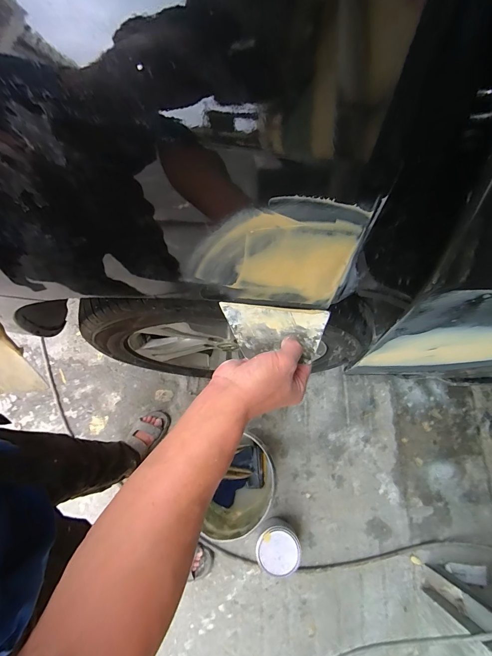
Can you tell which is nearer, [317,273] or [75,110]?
[75,110]

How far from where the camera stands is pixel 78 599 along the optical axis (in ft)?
0.767

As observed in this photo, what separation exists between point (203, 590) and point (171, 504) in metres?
1.003

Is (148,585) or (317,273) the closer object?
(148,585)

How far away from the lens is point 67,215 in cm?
27.0

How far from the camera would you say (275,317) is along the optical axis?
0.389 meters

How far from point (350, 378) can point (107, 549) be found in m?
1.016

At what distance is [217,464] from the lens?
0.916ft

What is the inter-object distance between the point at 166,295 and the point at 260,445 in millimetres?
637

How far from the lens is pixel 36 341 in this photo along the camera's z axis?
1271 mm

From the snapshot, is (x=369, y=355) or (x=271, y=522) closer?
(x=369, y=355)

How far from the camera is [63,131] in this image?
20.9 centimetres

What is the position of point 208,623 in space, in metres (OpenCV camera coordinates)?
(-0.114, 0.910, 0.973)

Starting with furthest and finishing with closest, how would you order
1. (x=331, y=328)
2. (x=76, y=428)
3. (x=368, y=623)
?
(x=76, y=428)
(x=368, y=623)
(x=331, y=328)

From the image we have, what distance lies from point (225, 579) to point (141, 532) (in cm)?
97.6

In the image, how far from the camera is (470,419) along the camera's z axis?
3.634 ft

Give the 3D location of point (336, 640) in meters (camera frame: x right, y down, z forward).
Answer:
(0.259, 0.899, 0.909)

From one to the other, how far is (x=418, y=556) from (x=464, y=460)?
1.123 ft

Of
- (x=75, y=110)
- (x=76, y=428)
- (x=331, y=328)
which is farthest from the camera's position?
(x=76, y=428)

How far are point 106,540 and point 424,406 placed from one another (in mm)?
1144

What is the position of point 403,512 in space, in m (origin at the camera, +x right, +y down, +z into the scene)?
(0.509, 0.595, 1.019)

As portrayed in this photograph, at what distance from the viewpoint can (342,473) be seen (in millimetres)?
1069

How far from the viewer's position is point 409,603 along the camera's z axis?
937mm
